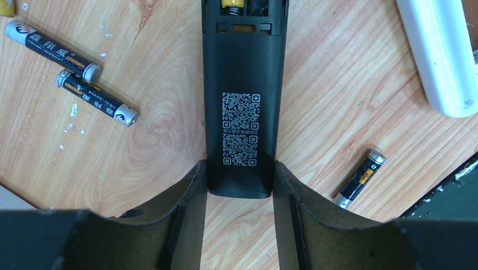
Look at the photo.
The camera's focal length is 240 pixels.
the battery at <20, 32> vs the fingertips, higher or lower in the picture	higher
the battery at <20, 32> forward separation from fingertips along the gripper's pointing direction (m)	0.03
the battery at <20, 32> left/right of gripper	left
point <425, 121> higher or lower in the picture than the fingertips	higher
